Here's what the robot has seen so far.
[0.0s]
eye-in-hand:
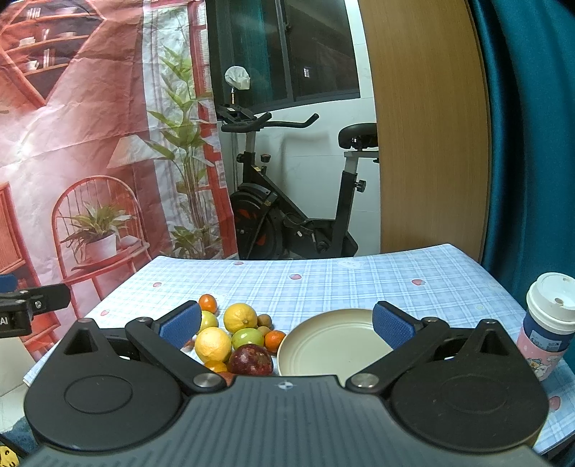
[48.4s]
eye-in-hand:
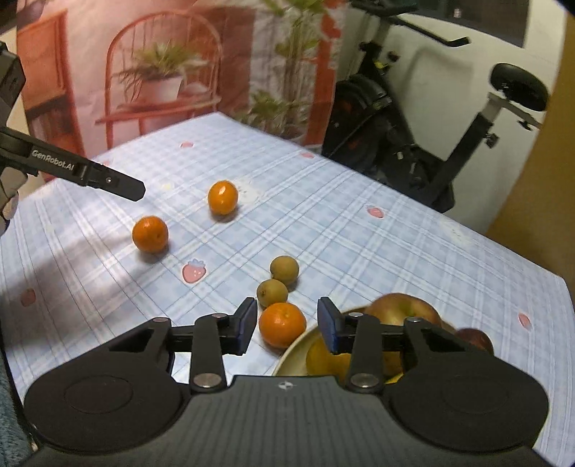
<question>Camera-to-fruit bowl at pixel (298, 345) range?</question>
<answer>0.179 metres.</answer>
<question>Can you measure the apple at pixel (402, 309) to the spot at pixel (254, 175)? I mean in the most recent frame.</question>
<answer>0.291 metres.</answer>
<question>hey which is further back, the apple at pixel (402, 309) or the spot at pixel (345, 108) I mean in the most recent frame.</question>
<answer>The spot at pixel (345, 108).</answer>
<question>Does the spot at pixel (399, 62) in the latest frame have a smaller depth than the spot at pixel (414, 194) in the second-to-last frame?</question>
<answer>No.</answer>
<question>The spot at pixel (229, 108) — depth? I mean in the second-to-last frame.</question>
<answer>1.342 metres.</answer>
